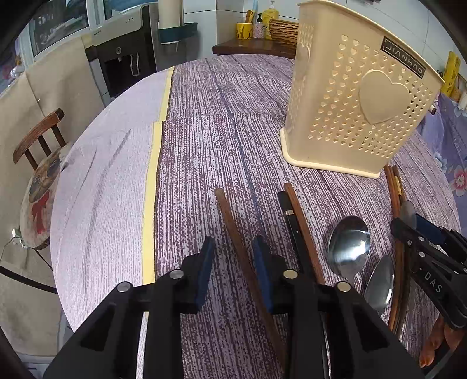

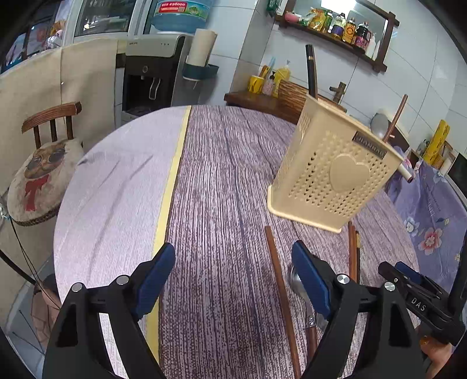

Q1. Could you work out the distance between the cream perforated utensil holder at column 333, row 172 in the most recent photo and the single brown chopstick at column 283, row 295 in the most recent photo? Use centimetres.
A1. approximately 14.1 centimetres

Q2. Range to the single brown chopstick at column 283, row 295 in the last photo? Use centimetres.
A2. approximately 15.5 centimetres

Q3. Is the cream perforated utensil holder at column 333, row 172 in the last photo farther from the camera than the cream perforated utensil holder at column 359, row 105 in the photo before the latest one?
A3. yes

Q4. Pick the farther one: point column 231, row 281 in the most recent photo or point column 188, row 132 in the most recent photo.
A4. point column 188, row 132 in the most recent photo

